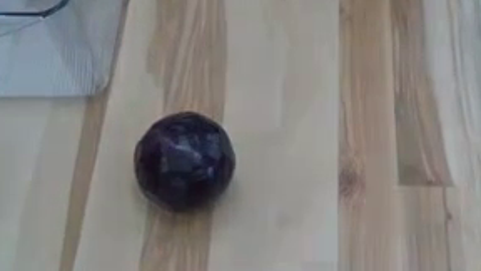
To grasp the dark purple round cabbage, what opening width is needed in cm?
6.3 cm
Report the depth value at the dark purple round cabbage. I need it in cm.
33.8 cm
